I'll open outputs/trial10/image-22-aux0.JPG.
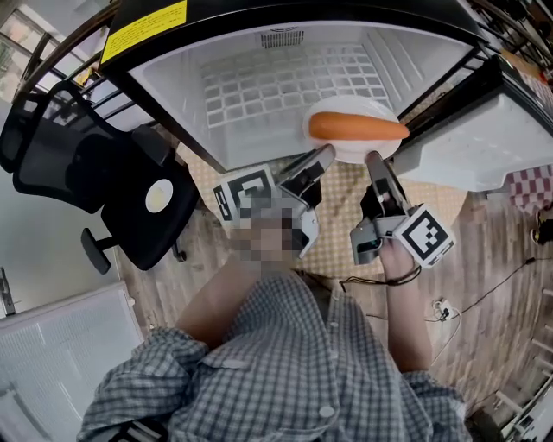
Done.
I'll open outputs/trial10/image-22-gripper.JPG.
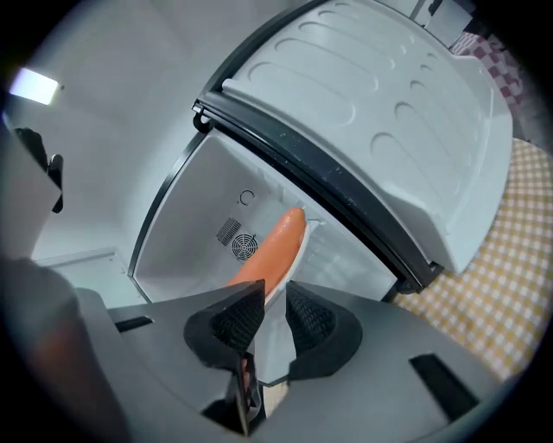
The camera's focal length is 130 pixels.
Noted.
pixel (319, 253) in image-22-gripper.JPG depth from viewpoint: 38 cm
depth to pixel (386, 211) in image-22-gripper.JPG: 12 cm
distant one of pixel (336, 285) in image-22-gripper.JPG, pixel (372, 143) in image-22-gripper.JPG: pixel (336, 285) in image-22-gripper.JPG
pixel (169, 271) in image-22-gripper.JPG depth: 29 cm
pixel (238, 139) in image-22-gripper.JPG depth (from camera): 18 cm
